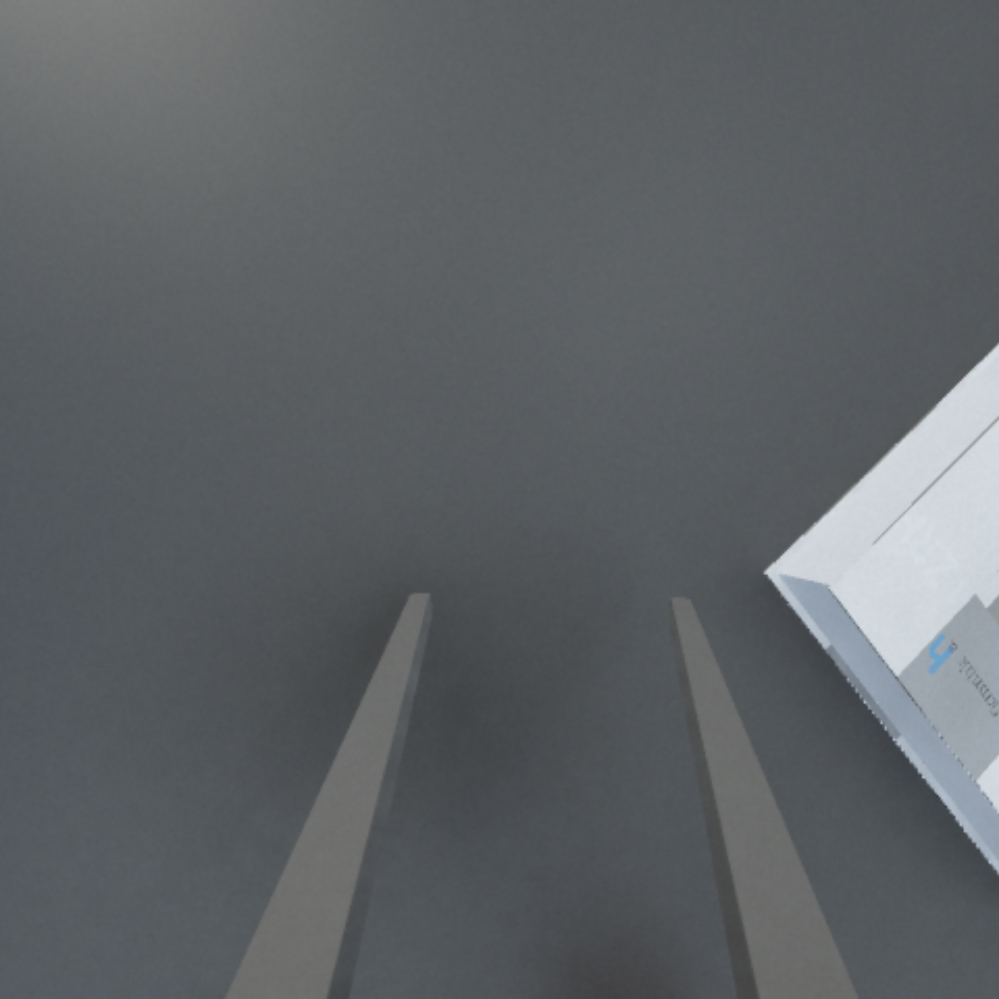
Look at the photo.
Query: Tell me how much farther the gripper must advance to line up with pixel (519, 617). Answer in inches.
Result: 0.4 inches
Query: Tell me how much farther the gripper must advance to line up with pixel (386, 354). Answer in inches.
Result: 1.3 inches
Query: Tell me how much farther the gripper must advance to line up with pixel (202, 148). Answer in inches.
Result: 1.8 inches
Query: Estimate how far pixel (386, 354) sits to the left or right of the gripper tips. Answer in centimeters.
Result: left by 3.4 centimeters
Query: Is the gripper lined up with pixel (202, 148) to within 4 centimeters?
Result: no
